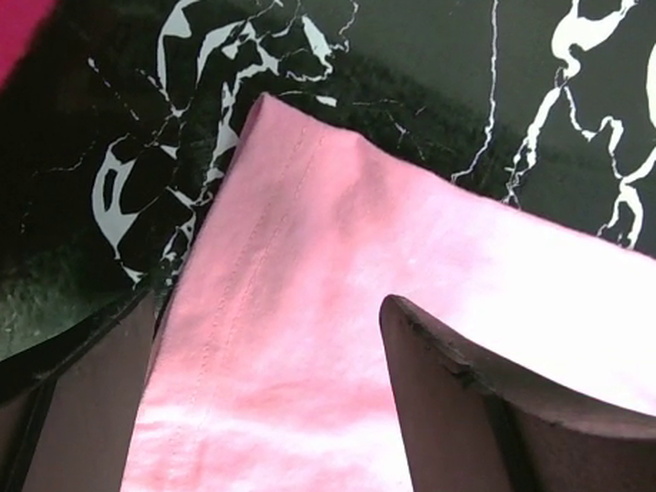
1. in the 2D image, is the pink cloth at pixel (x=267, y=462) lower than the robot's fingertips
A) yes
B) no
A
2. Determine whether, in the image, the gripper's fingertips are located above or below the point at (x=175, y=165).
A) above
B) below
B
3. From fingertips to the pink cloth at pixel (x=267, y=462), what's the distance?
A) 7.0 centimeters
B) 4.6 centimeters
A
